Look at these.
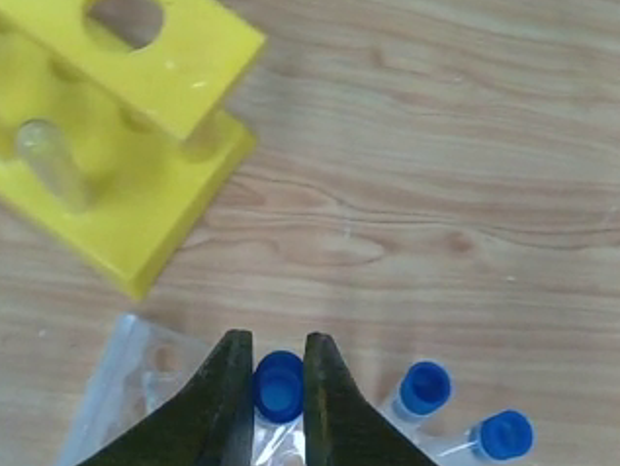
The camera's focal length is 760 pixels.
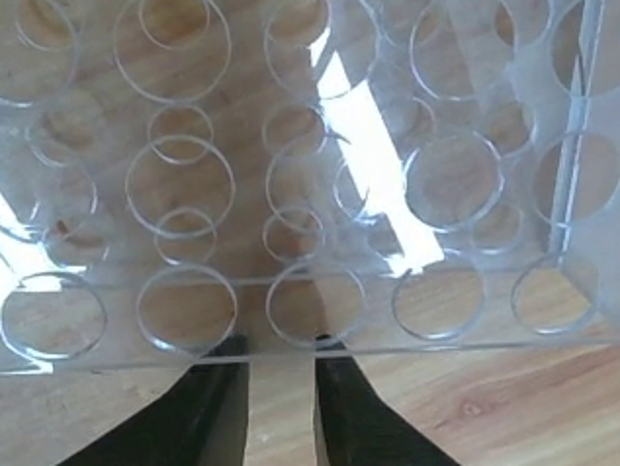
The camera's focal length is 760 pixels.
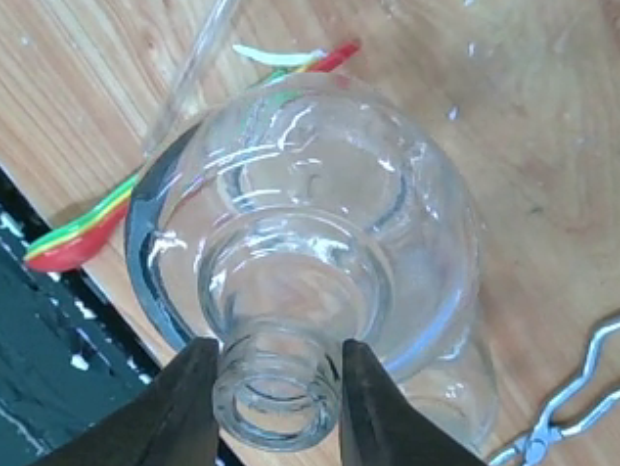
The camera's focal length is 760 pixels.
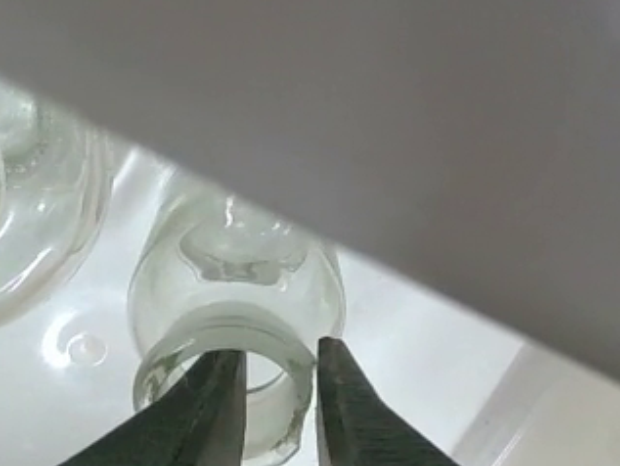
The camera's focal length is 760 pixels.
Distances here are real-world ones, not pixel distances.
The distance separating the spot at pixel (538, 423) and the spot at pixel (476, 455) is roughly 0.9 in.
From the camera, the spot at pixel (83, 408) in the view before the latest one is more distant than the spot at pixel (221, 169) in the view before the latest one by 6.3 in.
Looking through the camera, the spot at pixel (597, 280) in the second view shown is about 6.2 in away.
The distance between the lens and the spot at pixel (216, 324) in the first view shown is 11.3 in.
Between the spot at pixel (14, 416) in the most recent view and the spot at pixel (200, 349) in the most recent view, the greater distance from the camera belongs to the spot at pixel (14, 416) in the most recent view.
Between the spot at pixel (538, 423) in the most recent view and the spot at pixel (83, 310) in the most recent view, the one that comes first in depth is the spot at pixel (83, 310) in the most recent view.
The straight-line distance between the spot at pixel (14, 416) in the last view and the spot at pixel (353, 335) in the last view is 4.0 in.
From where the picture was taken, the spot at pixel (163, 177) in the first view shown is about 11.0 in away.
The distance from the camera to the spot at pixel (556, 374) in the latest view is 9.6 in.
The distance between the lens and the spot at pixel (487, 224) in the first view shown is 12.2 in.
